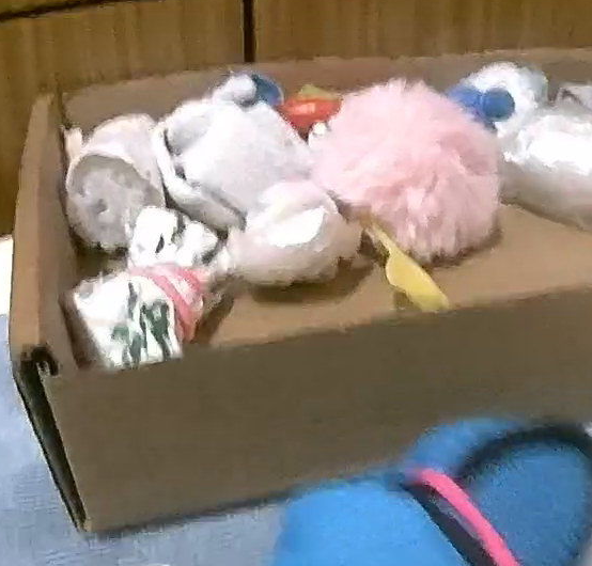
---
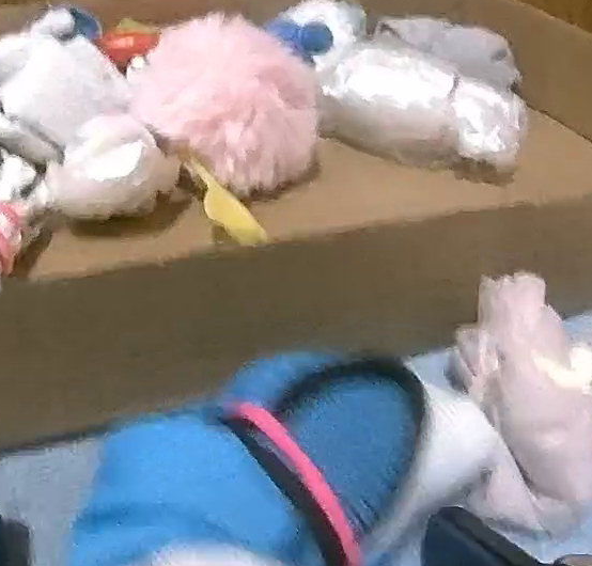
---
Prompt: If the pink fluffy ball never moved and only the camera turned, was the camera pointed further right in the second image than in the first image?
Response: yes

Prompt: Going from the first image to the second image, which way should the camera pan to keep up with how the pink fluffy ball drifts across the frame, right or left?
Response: left

